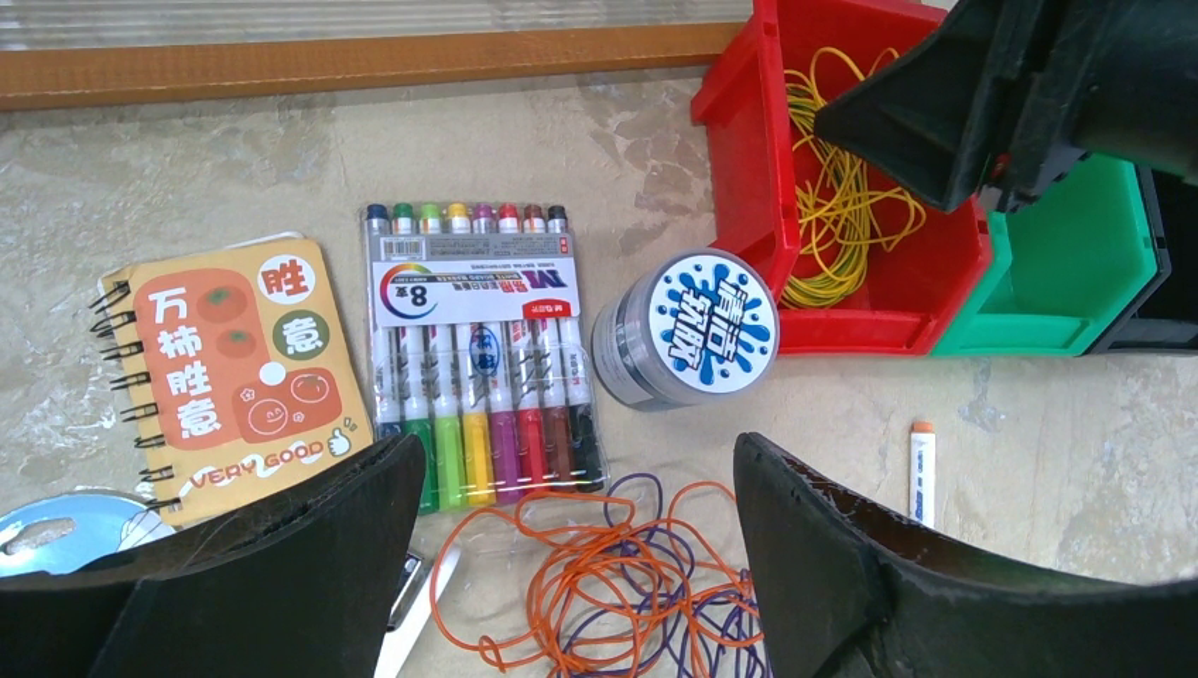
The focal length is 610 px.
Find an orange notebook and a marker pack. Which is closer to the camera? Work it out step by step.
Orange notebook: at (222, 321), depth ≈ 24.7 cm
Marker pack: at (481, 382), depth ≈ 27.5 cm
Depths: 24.7 < 27.5
Answer: orange notebook
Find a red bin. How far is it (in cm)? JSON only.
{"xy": [892, 321], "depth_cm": 31.3}
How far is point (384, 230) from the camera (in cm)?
27.4
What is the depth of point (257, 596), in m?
0.077
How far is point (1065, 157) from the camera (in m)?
0.204
